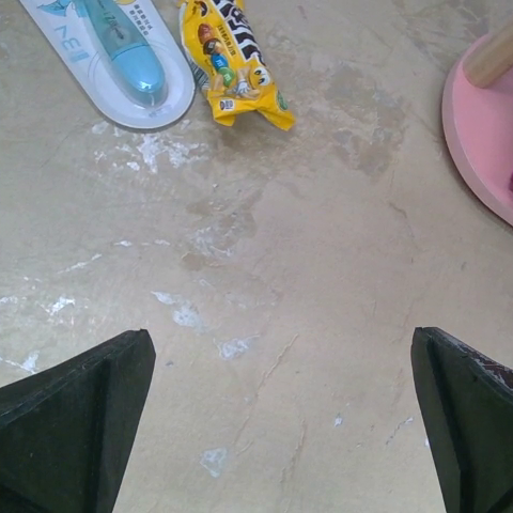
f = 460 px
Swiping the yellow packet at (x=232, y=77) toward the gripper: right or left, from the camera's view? right
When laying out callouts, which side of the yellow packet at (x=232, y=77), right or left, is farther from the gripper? left
